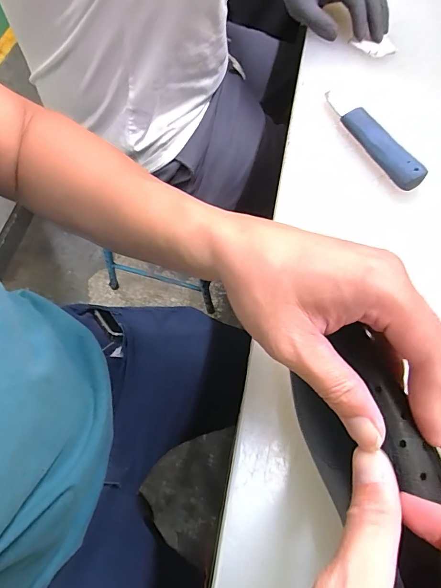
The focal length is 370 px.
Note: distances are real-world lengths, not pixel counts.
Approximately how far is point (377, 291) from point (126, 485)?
0.37 meters

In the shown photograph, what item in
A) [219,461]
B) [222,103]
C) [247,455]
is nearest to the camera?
[247,455]

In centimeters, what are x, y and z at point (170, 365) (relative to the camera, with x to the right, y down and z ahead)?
(-6.3, 9.1, 47.1)

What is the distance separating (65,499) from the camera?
281 mm

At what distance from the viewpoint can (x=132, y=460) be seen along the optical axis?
1.382ft

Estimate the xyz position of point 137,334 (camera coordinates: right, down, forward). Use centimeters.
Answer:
(-10.7, 5.2, 47.6)

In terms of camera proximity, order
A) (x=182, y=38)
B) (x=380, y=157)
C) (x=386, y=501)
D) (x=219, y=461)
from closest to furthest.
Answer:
1. (x=386, y=501)
2. (x=380, y=157)
3. (x=182, y=38)
4. (x=219, y=461)

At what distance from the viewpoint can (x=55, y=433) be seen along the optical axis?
27.8 centimetres

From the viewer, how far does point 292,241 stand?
20.0cm

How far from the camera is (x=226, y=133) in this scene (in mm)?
606

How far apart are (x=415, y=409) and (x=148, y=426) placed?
329 mm

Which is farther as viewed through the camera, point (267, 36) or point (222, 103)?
point (267, 36)

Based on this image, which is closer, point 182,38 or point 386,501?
point 386,501

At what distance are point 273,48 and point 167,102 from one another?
49.4 cm

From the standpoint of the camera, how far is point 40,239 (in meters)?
1.26

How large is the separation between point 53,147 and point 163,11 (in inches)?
10.38

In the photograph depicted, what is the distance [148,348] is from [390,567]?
1.148 feet

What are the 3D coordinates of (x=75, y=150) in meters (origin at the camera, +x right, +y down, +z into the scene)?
(-0.113, -0.113, 0.292)

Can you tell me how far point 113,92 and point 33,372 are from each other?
1.297 feet

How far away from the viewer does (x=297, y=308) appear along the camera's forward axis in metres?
0.19

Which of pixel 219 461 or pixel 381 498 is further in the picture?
pixel 219 461

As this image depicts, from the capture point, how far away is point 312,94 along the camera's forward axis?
1.497 feet

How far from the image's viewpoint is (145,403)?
0.44 metres
